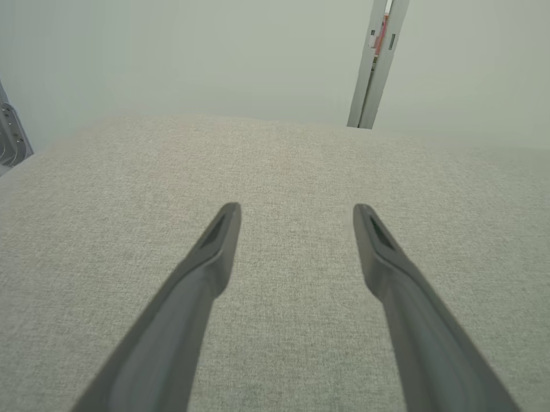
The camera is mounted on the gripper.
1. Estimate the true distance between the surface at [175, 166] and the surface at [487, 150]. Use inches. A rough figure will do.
19
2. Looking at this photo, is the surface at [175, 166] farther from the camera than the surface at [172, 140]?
No
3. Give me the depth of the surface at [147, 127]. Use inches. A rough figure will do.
17
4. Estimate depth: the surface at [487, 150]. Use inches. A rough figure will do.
17
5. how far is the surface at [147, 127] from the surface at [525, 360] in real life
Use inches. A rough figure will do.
19
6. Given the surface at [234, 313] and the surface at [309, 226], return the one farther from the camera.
surface at [309, 226]
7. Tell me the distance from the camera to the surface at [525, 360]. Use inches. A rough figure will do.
7
